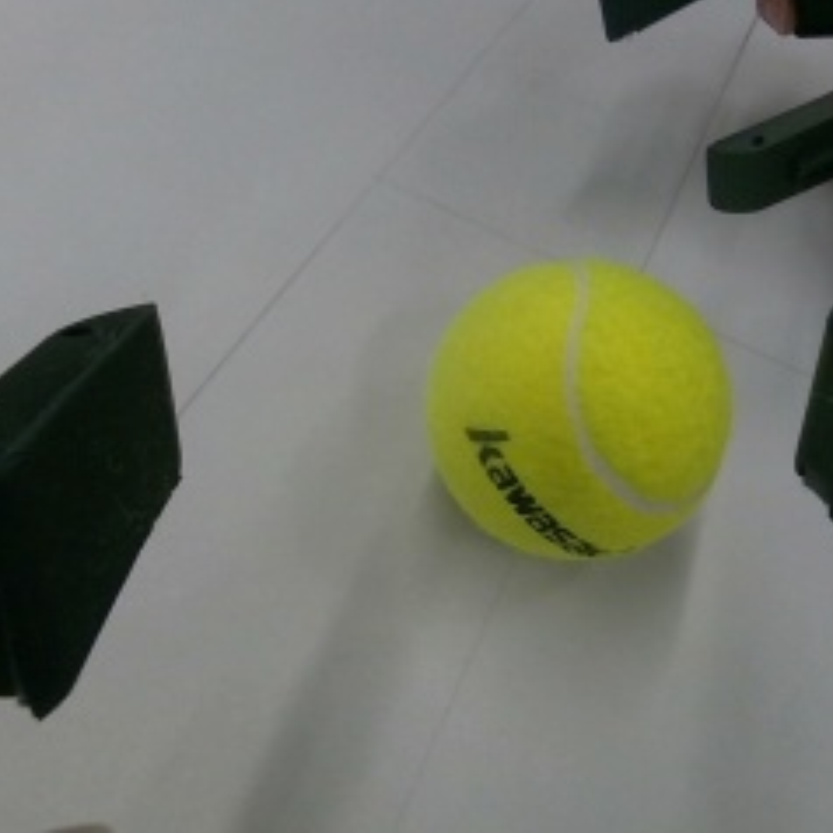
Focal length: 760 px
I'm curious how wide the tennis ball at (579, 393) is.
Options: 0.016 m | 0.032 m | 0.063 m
0.063 m
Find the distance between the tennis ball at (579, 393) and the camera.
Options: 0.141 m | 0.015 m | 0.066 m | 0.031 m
0.141 m
